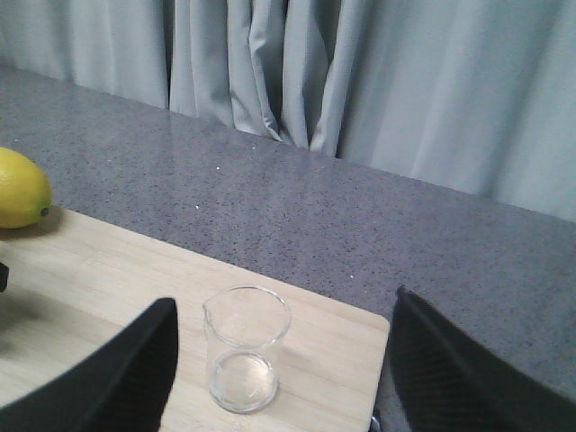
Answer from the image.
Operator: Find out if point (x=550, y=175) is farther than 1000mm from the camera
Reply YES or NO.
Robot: NO.
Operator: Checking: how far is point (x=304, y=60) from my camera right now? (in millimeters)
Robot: 587
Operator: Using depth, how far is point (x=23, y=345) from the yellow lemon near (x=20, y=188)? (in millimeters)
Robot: 132
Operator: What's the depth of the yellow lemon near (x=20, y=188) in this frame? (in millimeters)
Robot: 355
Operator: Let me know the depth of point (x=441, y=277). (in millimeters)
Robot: 436
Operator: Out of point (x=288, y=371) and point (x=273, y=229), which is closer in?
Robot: point (x=288, y=371)
